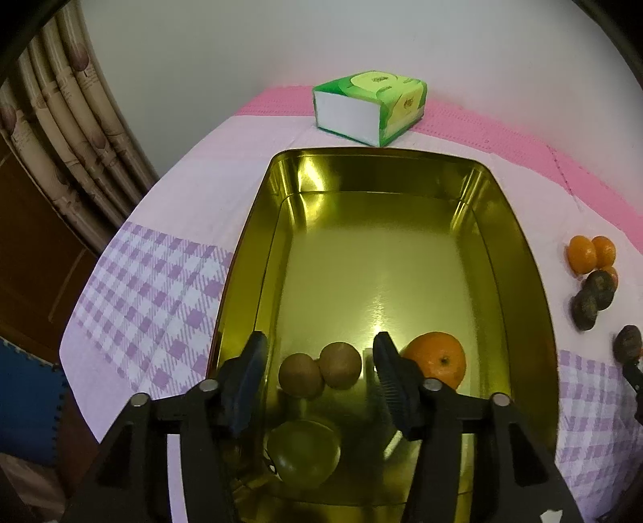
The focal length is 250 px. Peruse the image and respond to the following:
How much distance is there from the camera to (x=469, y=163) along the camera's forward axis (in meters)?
0.157

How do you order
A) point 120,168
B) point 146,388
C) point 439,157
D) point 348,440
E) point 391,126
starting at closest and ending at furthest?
point 348,440
point 146,388
point 439,157
point 391,126
point 120,168

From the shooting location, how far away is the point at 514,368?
116mm

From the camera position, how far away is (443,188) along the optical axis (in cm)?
18.6

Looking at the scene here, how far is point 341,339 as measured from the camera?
146mm

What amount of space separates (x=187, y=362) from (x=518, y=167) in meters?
0.412

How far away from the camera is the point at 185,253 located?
0.194 meters

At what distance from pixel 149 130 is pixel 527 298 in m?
1.012

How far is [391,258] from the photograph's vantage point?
0.562 feet

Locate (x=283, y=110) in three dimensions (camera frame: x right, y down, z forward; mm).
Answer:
(-58, -256, 327)

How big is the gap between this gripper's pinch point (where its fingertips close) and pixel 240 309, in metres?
0.046

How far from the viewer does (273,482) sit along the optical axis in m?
0.103

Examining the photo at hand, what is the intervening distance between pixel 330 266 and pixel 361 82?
22.3cm

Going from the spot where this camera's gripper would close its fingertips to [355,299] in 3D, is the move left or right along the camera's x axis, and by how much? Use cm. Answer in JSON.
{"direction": "right", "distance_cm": 2.3}

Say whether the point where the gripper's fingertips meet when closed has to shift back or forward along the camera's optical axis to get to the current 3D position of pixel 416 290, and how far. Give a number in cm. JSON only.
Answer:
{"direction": "forward", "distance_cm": 2.7}

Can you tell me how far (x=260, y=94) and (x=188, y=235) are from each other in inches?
14.72

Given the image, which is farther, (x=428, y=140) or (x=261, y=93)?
(x=261, y=93)

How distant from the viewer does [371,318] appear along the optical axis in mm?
151

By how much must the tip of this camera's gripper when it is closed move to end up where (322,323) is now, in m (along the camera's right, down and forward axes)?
(0.001, -0.004, 0.022)

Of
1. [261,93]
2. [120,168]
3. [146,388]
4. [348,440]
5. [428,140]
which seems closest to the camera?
[348,440]

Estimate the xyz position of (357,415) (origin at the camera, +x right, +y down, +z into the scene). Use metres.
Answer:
(0.021, 0.080, 0.122)

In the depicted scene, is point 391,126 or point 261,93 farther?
point 261,93

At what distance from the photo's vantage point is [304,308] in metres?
0.158

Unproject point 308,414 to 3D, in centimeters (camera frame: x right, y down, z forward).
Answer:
(-0.7, 8.0, 12.5)

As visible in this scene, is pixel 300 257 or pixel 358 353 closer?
pixel 358 353

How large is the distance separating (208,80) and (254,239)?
560 millimetres

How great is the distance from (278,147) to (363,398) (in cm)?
26.9
